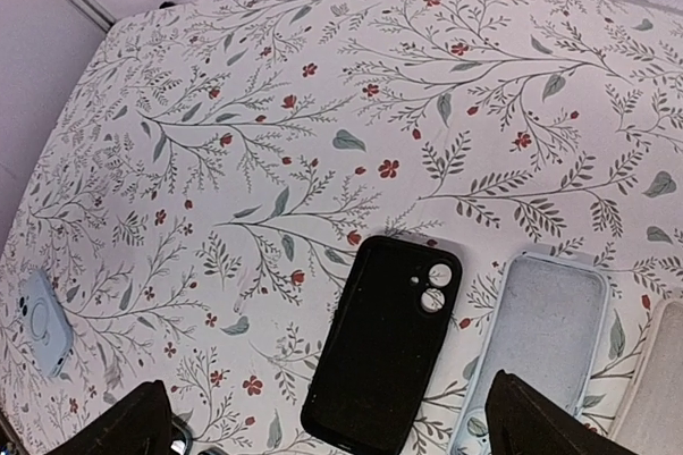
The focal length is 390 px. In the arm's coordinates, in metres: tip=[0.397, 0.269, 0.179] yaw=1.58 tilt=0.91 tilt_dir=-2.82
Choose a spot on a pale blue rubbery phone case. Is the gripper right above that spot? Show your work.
Pale blue rubbery phone case: pixel (50, 334)
Going straight down, the gripper lands at: (419, 379)
Error right in the image ≈ -0.419 m
Error up in the image ≈ 0.028 m
Image right, in the arm's axes = (cos(yaw), sin(yaw)) = (cos(1.58), sin(1.58)) = (-0.009, 1.000)
Image up, in the arm's axes = (-sin(yaw), cos(yaw)) = (-1.000, -0.009)
Move = error right × image right + error up × image up = -0.419 × (-0.009, 1.000) + 0.028 × (-1.000, -0.009) = (-0.024, -0.419) m
Target = tip + move = (0.397, 0.269) + (-0.024, -0.419) = (0.373, -0.150) m
Distance to move = √((-0.024)² + (-0.419)²) = 0.420 m
Lined up (within 0.02 m)? 0.420 ≥ 0.02, so no
